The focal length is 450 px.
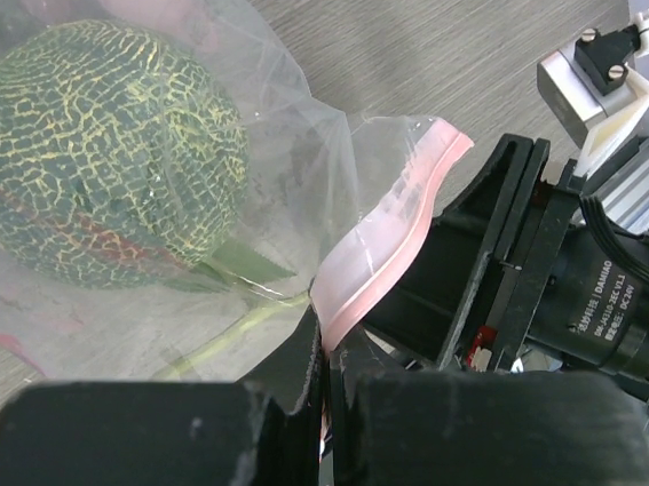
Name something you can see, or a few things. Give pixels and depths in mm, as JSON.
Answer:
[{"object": "black cylindrical motor housing", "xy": [615, 305], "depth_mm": 167}]

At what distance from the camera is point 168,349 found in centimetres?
31.7

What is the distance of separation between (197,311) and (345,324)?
0.231 metres

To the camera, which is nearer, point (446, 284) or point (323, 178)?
point (446, 284)

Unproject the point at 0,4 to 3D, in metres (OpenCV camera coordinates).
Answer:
(-0.163, -0.120, 0.232)

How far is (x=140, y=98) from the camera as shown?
0.241 meters

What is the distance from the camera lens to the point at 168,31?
0.906ft

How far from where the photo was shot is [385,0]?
329 millimetres

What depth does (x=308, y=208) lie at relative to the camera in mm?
334

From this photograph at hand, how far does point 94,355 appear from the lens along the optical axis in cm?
29.8

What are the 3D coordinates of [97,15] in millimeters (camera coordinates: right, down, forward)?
(-128, -129, 259)

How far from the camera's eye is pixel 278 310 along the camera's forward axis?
344mm

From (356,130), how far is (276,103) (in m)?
0.062

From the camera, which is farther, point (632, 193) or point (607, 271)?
point (632, 193)

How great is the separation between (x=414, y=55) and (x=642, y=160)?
381mm

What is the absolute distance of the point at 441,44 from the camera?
0.360 meters

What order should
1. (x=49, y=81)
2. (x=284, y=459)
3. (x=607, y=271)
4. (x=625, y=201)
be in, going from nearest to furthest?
(x=284, y=459) → (x=607, y=271) → (x=49, y=81) → (x=625, y=201)

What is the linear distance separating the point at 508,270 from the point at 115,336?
253 mm
